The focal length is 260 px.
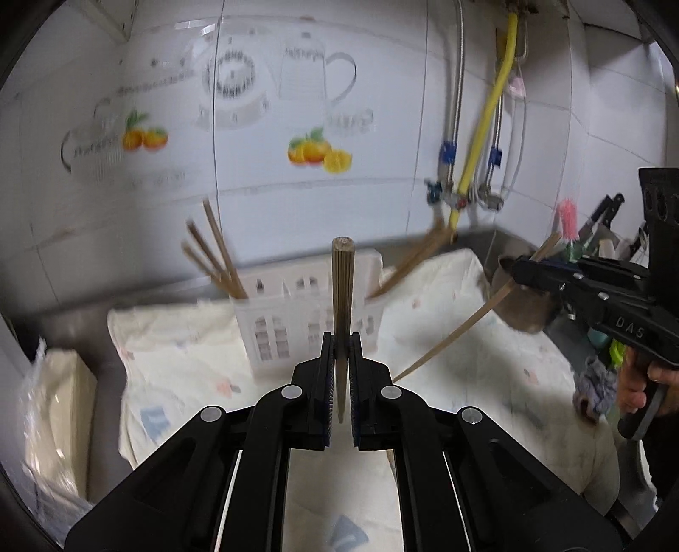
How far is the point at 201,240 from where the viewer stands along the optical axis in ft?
0.64

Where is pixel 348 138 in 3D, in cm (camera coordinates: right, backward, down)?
(1.0, -34.7, -19.9)

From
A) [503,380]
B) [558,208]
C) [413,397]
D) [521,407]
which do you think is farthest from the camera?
[558,208]

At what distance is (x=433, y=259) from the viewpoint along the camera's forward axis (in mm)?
522

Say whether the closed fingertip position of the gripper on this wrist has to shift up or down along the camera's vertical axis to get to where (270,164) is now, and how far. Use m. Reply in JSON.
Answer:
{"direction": "up", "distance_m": 0.182}

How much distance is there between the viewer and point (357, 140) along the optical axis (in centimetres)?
35.5

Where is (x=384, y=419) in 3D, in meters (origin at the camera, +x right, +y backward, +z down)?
(0.013, -0.071, 0.045)

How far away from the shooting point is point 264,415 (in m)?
0.07

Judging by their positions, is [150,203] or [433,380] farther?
[433,380]

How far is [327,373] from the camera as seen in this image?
0.09 meters

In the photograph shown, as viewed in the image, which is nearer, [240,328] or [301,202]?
[240,328]

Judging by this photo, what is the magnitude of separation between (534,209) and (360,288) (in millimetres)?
523

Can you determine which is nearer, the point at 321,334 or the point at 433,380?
the point at 321,334

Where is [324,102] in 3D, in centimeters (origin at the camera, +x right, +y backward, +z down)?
(-2.4, -30.3, -23.6)

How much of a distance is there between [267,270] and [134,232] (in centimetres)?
20.2

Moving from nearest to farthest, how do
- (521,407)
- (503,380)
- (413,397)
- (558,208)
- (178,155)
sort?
(413,397) < (178,155) < (521,407) < (503,380) < (558,208)

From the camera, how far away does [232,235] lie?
1.132ft

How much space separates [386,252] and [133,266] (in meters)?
0.42

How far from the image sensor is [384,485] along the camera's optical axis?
0.21m

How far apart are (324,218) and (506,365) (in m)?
0.39

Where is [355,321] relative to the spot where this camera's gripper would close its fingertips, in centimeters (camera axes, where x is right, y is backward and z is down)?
(1.8, -19.7, 2.5)

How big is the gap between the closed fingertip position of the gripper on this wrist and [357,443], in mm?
64

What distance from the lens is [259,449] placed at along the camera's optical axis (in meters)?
0.06

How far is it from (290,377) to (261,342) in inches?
3.23

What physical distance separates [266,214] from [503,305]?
0.46 metres

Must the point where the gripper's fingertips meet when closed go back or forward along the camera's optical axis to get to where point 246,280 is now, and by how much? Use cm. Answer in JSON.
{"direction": "forward", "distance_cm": 17.1}

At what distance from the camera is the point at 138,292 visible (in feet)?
0.95
